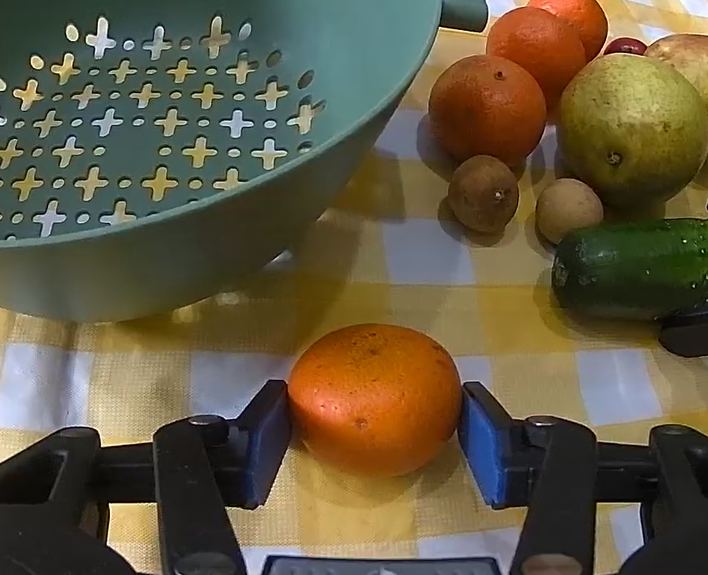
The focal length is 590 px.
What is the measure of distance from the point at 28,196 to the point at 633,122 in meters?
0.22

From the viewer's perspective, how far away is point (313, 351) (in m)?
0.15

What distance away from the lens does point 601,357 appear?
7.61 inches

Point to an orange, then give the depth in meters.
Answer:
(375, 400), 0.134 meters

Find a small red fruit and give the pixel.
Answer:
(623,46)

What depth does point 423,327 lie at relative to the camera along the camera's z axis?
0.19 metres

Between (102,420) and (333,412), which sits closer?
(333,412)

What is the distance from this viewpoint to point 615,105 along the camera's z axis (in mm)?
189

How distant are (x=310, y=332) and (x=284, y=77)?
11.5 centimetres

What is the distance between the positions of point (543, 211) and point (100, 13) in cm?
20.8

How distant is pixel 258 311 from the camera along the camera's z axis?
0.18m

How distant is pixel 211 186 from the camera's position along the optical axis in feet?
0.68

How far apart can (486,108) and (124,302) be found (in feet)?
0.47

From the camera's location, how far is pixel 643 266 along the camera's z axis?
0.18 m

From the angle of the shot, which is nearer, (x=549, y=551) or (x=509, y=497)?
(x=549, y=551)

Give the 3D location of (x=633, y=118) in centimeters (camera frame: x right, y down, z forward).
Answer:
(9.8, -5.9, 18.5)

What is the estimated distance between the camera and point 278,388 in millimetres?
142

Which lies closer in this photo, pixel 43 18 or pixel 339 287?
pixel 339 287

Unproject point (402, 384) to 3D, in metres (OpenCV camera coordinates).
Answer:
(0.011, 0.023, 0.136)
